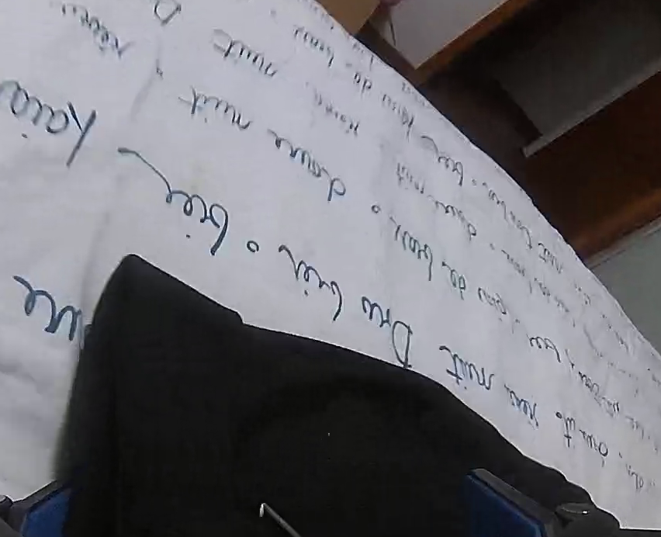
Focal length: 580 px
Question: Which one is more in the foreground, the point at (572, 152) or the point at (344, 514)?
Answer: The point at (344, 514) is nearer the lens.

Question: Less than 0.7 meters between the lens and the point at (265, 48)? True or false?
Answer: True.

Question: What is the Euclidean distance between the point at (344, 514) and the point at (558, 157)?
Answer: My estimate is 2.829 meters.

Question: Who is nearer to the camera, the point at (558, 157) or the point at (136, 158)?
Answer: The closer one is the point at (136, 158).

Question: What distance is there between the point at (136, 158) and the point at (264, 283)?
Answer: Best guess: 0.066 meters.

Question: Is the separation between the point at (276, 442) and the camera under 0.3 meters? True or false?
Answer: True.

